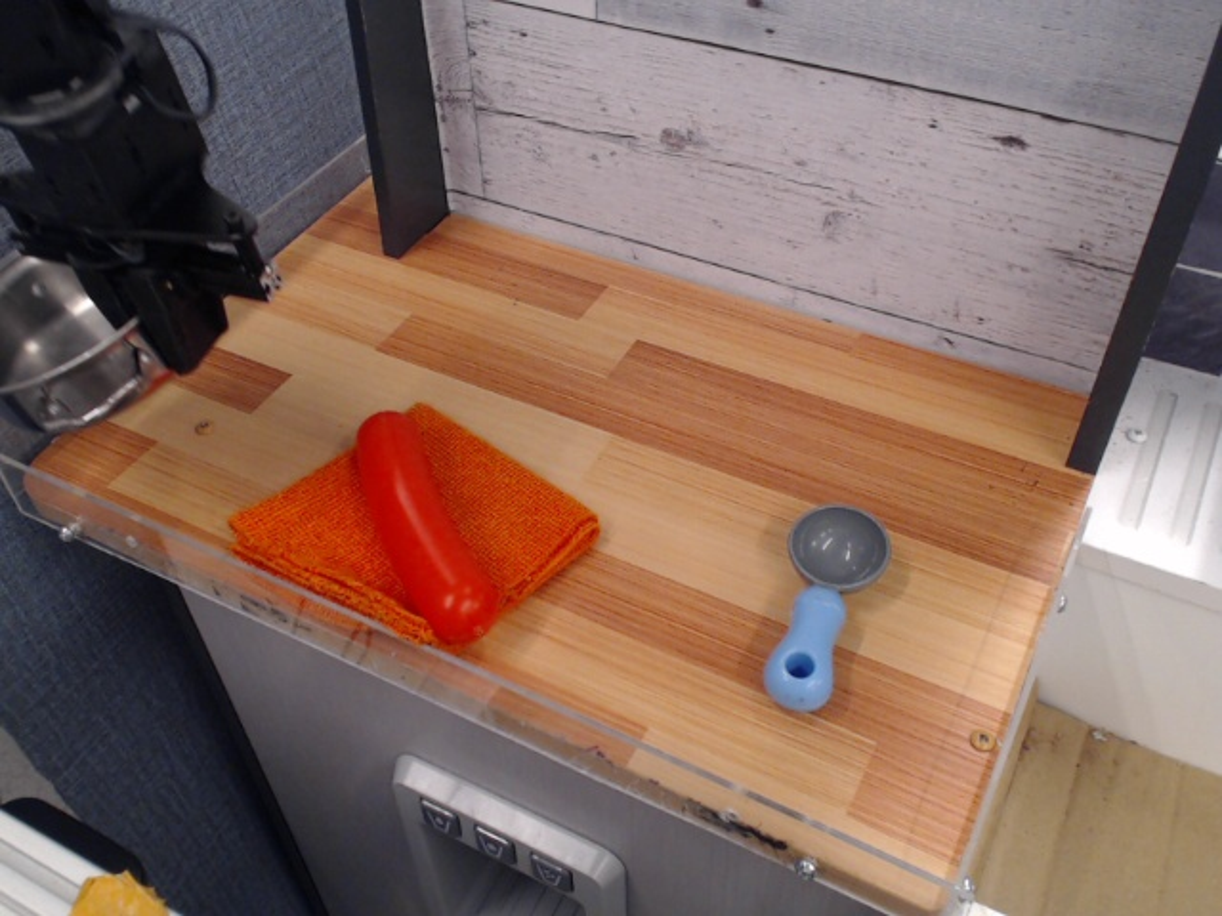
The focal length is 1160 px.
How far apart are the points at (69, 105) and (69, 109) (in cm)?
0.1
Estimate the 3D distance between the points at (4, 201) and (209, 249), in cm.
6.7
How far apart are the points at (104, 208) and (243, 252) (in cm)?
4.3
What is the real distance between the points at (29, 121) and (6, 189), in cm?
6.5
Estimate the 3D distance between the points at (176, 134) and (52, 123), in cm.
5.0
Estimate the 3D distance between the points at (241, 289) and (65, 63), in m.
0.08
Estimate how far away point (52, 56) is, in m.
0.32
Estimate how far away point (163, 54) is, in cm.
35.5
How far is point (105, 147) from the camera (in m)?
0.34
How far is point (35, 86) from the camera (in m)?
0.32
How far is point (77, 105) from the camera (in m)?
0.32
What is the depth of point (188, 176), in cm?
37.3
